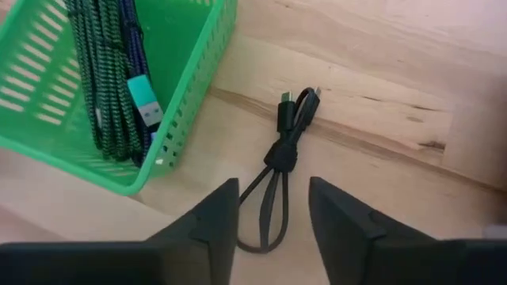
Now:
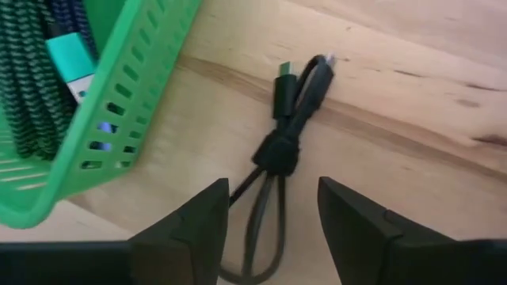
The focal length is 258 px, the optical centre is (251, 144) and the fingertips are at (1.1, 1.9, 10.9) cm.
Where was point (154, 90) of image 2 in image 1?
[193, 111]
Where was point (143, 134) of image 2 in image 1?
[183, 143]
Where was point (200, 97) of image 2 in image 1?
[222, 116]
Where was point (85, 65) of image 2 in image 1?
[150, 95]
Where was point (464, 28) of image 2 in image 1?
[409, 67]
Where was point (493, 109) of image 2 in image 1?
[432, 123]
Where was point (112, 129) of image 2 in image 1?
[170, 138]
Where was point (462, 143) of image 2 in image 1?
[412, 147]
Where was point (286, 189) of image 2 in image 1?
[288, 182]
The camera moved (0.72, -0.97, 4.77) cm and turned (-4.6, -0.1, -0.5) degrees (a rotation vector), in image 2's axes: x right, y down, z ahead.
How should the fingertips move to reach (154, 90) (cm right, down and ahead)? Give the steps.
Same point in image 1: (193, 111)
Lens distortion: small
With the camera's turn undone = (193, 111) rotated by (4.6, 0.1, 0.5) degrees = (193, 89)
Disparity in x = 193 - 154 = 39 px
Pixels from centre = 193 - 251 = -58 px
Depth = (focal length * move right - pixels from centre * move ahead) / disparity = (258 * 0.72 - (-58) * 4.77) / 39 = (185.76 - (-276.66)) / 39 = 462.42 / 39 = 11.9 cm
Right of the camera = (x - centre x) * depth / focal length = (154 - 251) * 11.9 / 258 = -4.5 cm
Down from the camera = (y - centre y) * depth / focal length = (90 - 144) * 11.9 / 258 = -2.5 cm
From the fingertips = (right, down, depth) - fingertips = (-4.5, -2.5, 11.9) - (1.1, 1.9, 10.9) = (-5.6, -4.4, 1.0) cm
Would closing now pinch that exact spot? no
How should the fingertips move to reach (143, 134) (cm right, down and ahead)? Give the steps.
Same point in image 1: (183, 143)
Lens distortion: small
With the camera's turn undone = (183, 143) rotated by (4.6, 0.1, 0.5) degrees = (183, 122)
Disparity in x = 183 - 143 = 40 px
Pixels from centre = 183 - 251 = -68 px
Depth = (focal length * move right - pixels from centre * move ahead) / disparity = (258 * 0.72 - (-68) * 4.77) / 40 = (185.76 - (-324.36)) / 40 = 510.12 / 40 = 12.8 cm
Right of the camera = (x - centre x) * depth / focal length = (143 - 251) * 12.8 / 258 = -5.4 cm
Down from the camera = (y - centre y) * depth / focal length = (134 - 144) * 12.8 / 258 = -0.5 cm
From the fingertips = (right, down, depth) - fingertips = (-5.4, -0.5, 12.8) - (1.1, 1.9, 10.9) = (-6.5, -2.4, 1.9) cm
Would closing now pinch that exact spot? no
